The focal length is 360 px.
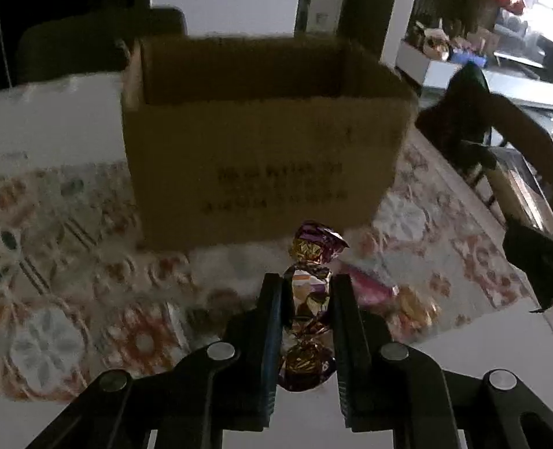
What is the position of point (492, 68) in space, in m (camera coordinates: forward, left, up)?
(2.114, -1.607, 1.150)

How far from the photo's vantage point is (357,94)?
35.7cm

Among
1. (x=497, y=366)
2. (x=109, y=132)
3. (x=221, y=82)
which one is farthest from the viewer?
(x=109, y=132)

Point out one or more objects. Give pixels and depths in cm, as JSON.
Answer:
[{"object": "purple-and-gold foil-wrapped candy", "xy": [308, 299], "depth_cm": 11.1}, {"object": "open brown cardboard box", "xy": [264, 143], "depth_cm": 25.2}, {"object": "white table", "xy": [488, 343], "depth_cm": 27.5}]

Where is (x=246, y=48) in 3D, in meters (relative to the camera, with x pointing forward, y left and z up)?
(0.329, 0.034, 0.178)

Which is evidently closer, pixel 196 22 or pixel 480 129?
pixel 480 129

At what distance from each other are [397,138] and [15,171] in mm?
458

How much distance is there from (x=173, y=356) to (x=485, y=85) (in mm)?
712

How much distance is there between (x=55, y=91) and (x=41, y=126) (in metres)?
0.126

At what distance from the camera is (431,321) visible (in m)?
0.279

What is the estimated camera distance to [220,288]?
0.301 metres

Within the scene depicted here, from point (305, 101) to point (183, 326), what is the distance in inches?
7.42

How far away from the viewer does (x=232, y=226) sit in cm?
31.4

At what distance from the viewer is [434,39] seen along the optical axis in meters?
1.922

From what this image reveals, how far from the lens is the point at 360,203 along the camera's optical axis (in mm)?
333

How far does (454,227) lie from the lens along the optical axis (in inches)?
14.92

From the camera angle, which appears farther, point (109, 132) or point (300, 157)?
point (109, 132)

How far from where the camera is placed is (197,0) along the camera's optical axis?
1.142 m
